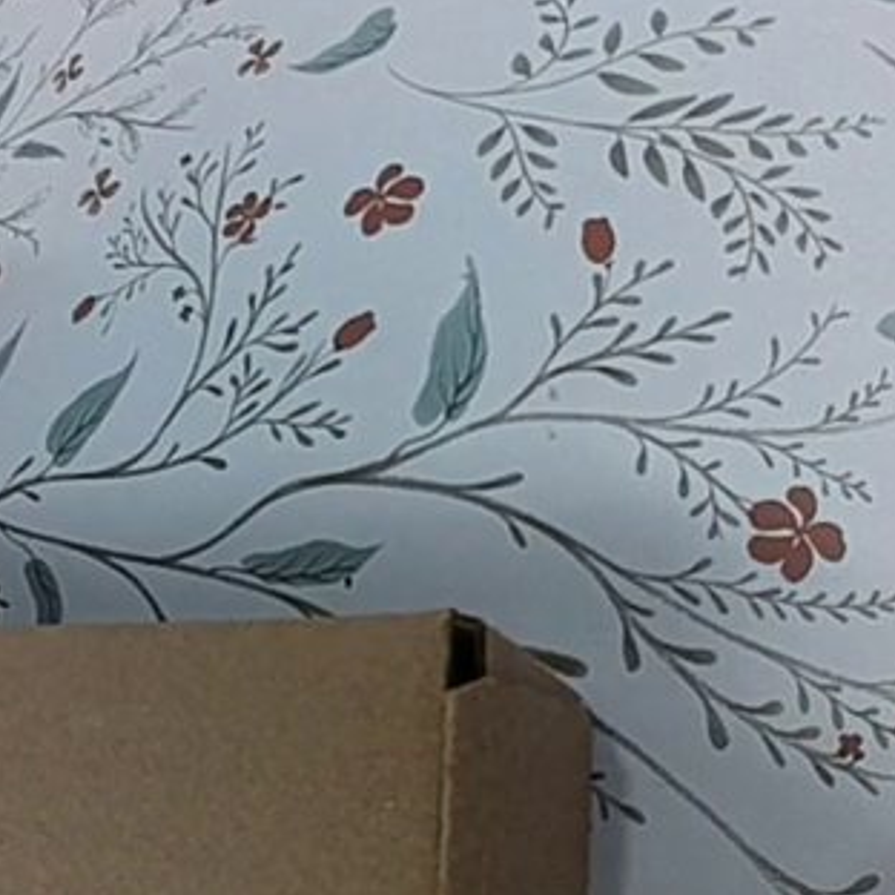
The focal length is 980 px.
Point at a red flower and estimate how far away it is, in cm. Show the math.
Location: (790, 534)
Endpoints: (772, 500), (811, 571)
Size in the image = sqrt((811 - 772)**2 + (571 - 500)**2) = 81 px
True size ~ 1.2 cm
Depth = focal length * true size / size in the image = 980 * 1.2 / 81 = 14.5 cm
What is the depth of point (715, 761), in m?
0.135
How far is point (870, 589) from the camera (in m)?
0.130
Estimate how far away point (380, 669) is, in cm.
10.4
